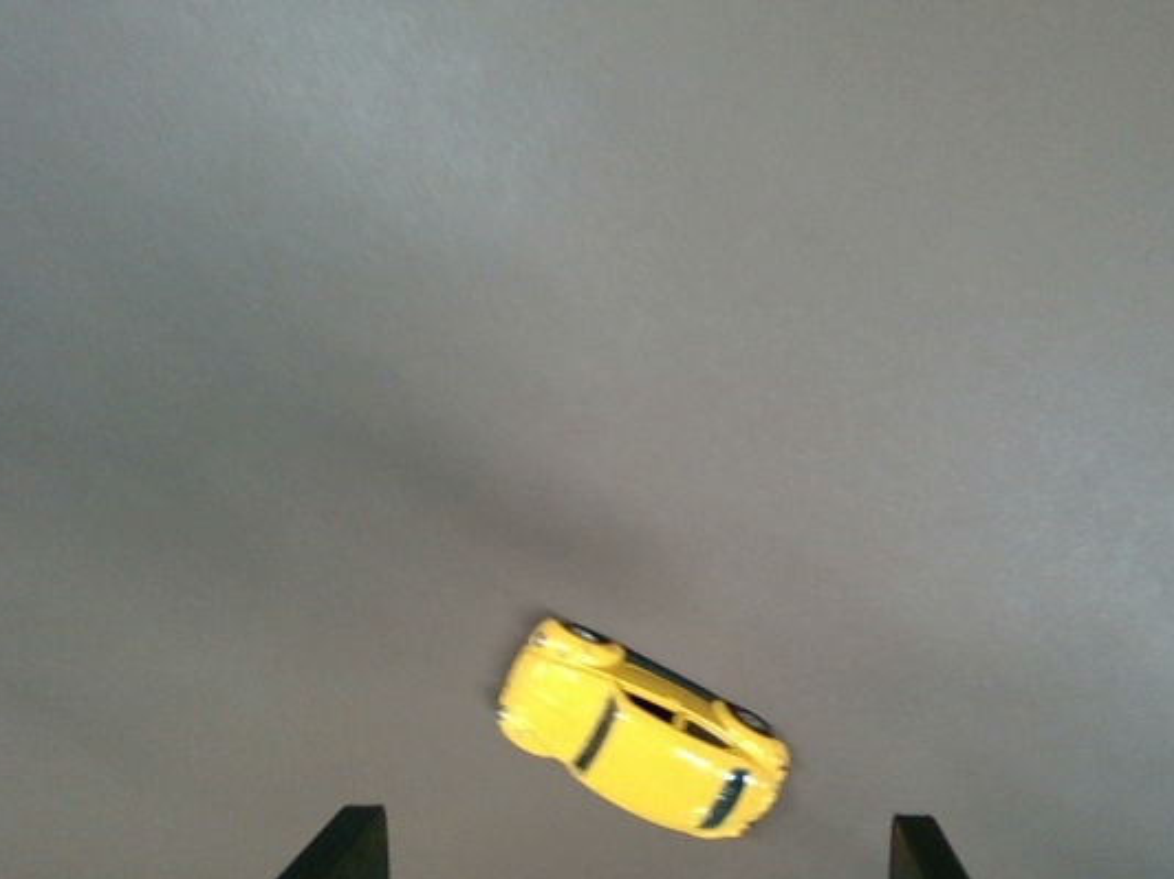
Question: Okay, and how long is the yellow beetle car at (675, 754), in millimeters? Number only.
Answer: 104

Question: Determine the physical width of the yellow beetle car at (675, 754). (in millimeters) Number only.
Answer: 52

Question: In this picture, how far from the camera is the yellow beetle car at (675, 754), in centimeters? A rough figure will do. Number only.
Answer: 29

